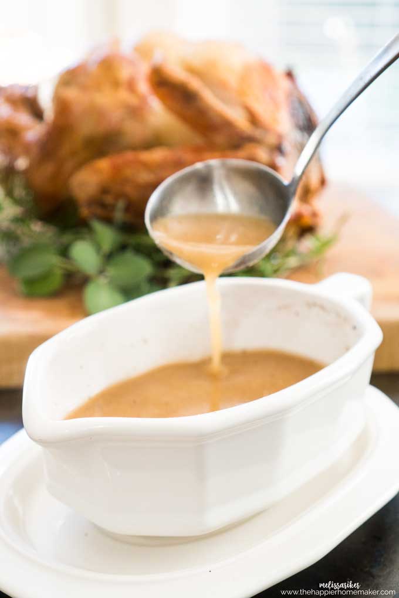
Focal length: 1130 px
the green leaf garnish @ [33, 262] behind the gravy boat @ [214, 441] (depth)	32.4 centimetres.
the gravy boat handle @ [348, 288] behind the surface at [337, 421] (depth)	8.2 centimetres.
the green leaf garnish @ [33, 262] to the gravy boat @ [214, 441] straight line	35.9 centimetres.
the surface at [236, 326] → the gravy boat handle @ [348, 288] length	6.8 centimetres.
